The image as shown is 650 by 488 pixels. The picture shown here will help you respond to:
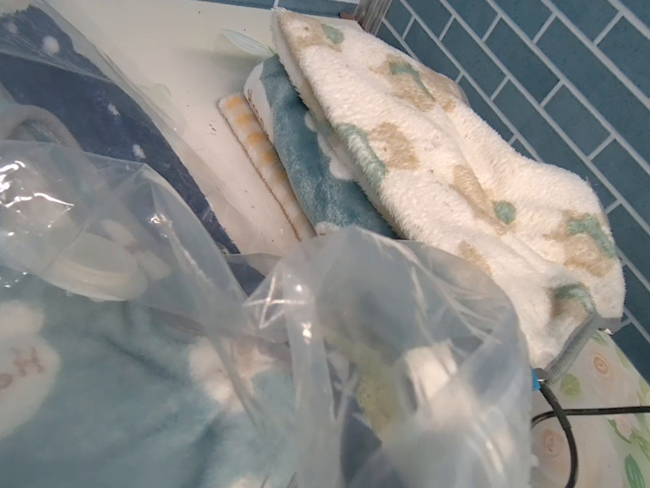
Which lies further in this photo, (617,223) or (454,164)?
(617,223)

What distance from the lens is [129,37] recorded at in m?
0.42

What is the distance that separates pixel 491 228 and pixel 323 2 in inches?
19.34

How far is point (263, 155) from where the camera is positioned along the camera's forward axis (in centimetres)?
38.6

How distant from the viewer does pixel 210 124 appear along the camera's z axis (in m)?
0.40

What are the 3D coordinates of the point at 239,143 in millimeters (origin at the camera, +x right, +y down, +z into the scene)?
(-80, -86, 400)

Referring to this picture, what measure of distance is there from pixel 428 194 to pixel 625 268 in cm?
38.9

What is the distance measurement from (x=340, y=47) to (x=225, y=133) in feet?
0.42

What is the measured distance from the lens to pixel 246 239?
13.40 inches

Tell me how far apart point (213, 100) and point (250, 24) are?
16.3 centimetres

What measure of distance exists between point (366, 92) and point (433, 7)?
15.84 inches

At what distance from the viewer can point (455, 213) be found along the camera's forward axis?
11.69 inches

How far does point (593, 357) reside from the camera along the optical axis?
455 mm

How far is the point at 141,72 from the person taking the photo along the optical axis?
0.40 meters

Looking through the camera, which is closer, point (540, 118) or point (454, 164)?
point (454, 164)

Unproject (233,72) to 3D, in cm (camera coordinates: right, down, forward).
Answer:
(-9.7, -16.9, 46.2)

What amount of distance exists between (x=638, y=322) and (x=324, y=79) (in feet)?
1.65

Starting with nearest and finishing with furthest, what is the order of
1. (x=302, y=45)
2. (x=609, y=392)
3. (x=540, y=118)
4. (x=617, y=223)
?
(x=302, y=45) < (x=609, y=392) < (x=617, y=223) < (x=540, y=118)

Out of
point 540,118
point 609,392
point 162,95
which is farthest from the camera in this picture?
point 540,118

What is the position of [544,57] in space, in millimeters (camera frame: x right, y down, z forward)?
(283, -222, 540)

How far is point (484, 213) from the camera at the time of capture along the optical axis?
1.037 feet

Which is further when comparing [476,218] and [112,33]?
[112,33]

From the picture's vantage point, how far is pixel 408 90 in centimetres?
35.4
